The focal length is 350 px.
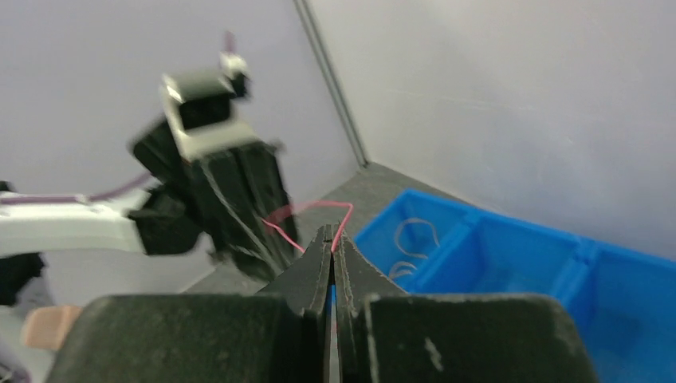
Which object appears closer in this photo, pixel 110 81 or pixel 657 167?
pixel 657 167

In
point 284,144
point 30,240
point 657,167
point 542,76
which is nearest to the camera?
point 30,240

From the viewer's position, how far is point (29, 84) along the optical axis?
65.2cm

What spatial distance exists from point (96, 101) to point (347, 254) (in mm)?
812

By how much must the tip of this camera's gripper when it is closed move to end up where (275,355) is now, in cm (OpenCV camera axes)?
(-0.5, -0.1, -11.6)

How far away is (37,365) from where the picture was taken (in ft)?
1.570

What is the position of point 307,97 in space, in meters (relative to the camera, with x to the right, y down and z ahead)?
(-0.078, -0.253, 0.925)

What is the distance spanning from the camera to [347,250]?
11.0cm

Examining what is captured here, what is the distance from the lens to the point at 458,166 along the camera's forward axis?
695mm

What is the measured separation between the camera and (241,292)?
2.510 feet

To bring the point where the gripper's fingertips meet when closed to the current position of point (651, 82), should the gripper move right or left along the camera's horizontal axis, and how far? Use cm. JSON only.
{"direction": "right", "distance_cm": 32.5}

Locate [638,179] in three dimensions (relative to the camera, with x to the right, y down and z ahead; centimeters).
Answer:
(36.6, -1.6, 41.2)

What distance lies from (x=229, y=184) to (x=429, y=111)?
52.0 centimetres

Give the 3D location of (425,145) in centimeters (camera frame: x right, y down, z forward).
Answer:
(19.5, -10.2, 75.6)

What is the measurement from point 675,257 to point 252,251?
1.693ft

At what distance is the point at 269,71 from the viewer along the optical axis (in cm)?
85.7

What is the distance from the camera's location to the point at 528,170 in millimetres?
552

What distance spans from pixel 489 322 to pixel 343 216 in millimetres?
820

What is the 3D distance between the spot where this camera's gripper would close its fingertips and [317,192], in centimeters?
88.8

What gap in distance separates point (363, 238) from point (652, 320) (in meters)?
0.392

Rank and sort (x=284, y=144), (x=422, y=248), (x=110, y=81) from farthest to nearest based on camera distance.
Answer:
(x=284, y=144) → (x=110, y=81) → (x=422, y=248)

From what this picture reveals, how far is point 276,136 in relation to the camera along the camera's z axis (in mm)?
918

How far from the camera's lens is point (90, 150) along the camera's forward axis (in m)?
0.731

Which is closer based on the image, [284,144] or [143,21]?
[143,21]

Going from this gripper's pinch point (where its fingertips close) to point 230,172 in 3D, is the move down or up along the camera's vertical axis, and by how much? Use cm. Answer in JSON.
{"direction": "up", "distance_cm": 3.2}

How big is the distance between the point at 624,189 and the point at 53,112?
97.8 centimetres
